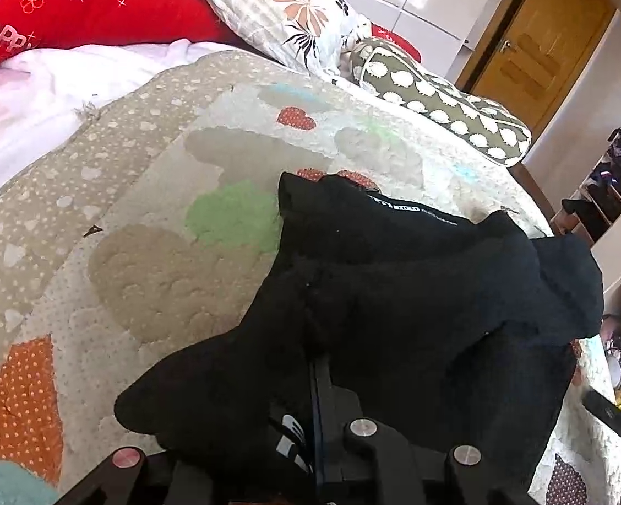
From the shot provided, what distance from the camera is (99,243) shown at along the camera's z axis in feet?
0.619

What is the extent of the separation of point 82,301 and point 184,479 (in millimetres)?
145

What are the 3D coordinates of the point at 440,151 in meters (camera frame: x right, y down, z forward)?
(0.220, -0.173, 0.529)

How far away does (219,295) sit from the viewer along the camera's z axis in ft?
0.653

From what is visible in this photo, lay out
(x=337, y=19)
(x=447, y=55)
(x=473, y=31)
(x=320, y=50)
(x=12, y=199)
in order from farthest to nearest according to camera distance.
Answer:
(x=473, y=31)
(x=447, y=55)
(x=337, y=19)
(x=320, y=50)
(x=12, y=199)

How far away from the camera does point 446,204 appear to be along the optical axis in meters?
0.398

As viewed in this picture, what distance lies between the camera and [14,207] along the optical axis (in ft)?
0.573

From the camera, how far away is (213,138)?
31.1 cm

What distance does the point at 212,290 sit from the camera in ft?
0.653

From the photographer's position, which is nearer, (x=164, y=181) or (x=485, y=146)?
(x=164, y=181)

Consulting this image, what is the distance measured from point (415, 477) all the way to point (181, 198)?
238 millimetres

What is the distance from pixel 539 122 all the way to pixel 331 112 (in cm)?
304.0

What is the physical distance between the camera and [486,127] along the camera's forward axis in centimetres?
59.3

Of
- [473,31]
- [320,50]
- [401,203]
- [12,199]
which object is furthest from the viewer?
[473,31]

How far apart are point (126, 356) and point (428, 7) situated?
7.216 ft

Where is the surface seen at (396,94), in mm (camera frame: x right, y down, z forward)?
(163, -298, 577)

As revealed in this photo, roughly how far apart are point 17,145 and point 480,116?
74.5 cm

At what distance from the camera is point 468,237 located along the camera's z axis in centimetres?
28.8

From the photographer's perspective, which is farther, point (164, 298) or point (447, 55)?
point (447, 55)

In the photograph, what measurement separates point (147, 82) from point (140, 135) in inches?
4.52

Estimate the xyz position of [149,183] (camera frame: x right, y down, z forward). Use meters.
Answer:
(-0.125, -0.056, 0.241)

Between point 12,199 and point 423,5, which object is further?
point 423,5

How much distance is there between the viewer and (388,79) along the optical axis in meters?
0.560
